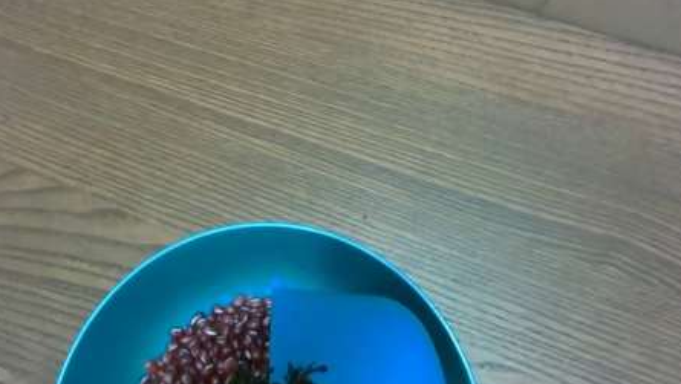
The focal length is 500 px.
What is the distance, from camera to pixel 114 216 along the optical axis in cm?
31.3

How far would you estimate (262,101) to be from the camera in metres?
0.353

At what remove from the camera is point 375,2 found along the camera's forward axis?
0.392m

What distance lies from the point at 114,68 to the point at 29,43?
74mm

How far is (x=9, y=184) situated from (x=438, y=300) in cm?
29.5

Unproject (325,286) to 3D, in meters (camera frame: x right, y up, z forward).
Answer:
(-0.008, -0.047, 0.247)

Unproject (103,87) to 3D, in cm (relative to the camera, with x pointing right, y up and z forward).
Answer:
(-17.4, 7.7, 35.0)

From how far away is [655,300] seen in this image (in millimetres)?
317

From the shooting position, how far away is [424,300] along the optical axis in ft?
0.658

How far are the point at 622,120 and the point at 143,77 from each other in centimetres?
33.8

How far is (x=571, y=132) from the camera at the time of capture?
35.8 cm

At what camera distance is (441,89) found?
1.198 feet

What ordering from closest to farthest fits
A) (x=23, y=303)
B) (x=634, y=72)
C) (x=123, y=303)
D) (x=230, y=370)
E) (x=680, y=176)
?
(x=123, y=303), (x=230, y=370), (x=23, y=303), (x=680, y=176), (x=634, y=72)

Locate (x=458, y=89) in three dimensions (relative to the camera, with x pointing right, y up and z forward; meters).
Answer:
(0.082, 0.072, 0.366)

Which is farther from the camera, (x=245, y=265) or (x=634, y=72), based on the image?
(x=634, y=72)

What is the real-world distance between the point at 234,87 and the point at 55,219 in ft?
0.503

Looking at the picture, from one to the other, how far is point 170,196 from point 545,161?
0.823 ft

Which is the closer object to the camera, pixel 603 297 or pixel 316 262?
pixel 316 262

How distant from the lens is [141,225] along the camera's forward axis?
0.312m

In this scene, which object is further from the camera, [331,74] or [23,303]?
[331,74]

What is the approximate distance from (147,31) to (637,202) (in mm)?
363

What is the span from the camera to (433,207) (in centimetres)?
33.1

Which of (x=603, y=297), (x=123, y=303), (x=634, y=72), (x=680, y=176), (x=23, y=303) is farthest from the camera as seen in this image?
(x=634, y=72)
